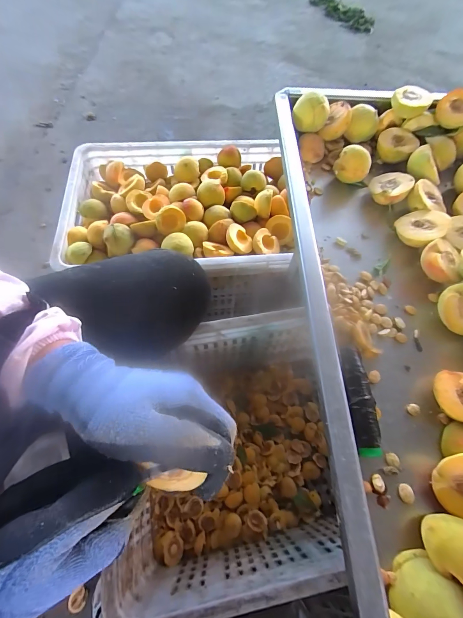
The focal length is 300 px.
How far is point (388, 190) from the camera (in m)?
0.447
